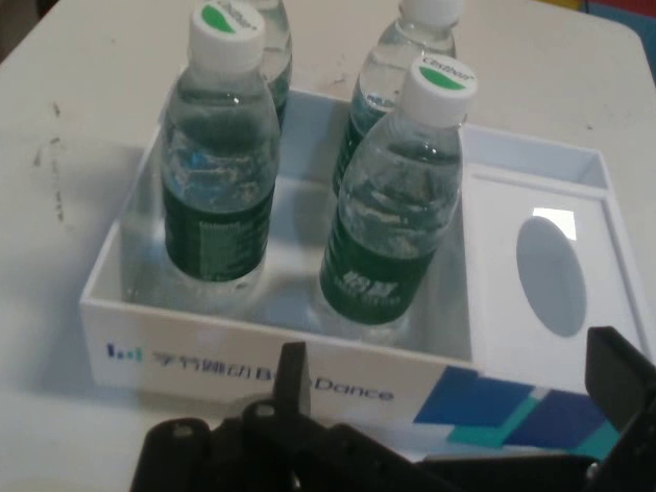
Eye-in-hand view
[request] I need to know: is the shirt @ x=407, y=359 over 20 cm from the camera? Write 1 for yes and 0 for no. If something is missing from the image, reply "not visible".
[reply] not visible
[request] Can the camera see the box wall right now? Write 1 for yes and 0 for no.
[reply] 1
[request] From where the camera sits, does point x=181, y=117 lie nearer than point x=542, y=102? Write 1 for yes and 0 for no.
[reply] 1
